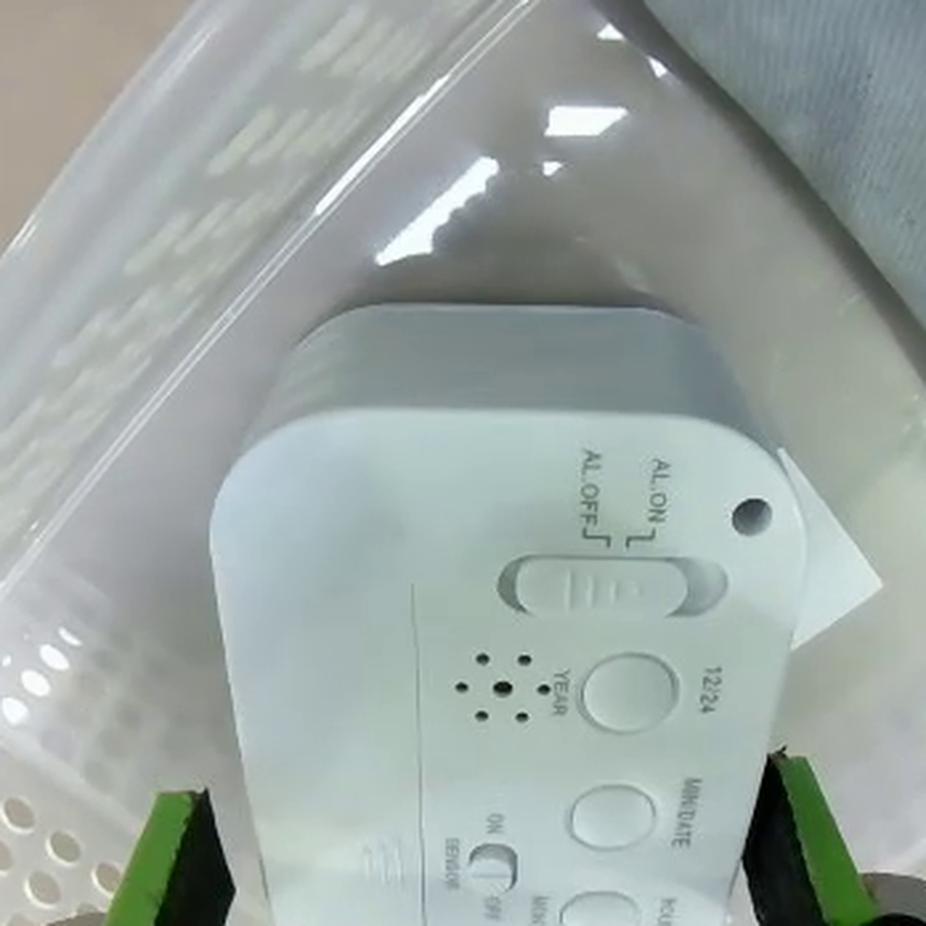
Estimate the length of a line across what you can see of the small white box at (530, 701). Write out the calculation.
Physical size ≈ 6.6 cm
Edges: (232, 701), (776, 701)
Size in pixels = 776 - 232 = 544 px
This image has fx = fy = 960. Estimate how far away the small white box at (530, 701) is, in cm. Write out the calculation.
Depth = focal length × physical size / size in pixels = 960 × 6.6 / 544 = 11.6 cm
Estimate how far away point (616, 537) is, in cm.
10.0
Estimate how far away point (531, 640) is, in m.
0.106
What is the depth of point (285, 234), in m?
0.139
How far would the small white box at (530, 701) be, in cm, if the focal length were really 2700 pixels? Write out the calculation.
Depth = focal length × physical size / size in pixels = 2700 × 6.6 / 544 = 32.8 cm
